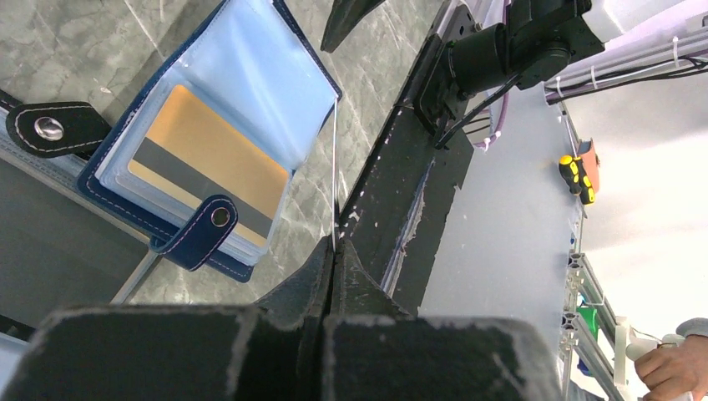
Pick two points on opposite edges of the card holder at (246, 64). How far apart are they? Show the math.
Real span ≈ 9.6 cm
Edges: (153, 76), (291, 180)
Span in pixels = √((291 - 153)² + (180 - 76)²) = 173 px
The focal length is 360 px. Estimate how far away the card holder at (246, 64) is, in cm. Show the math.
Depth = focal length · real span / span in pixels = 360 · 9.6 / 173 = 20.0 cm
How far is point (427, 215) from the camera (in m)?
0.357
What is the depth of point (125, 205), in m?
0.160
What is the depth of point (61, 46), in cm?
16.9
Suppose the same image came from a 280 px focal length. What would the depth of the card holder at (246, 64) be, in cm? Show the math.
Depth = focal length · real span / span in pixels = 280 · 9.6 / 173 = 15.5 cm
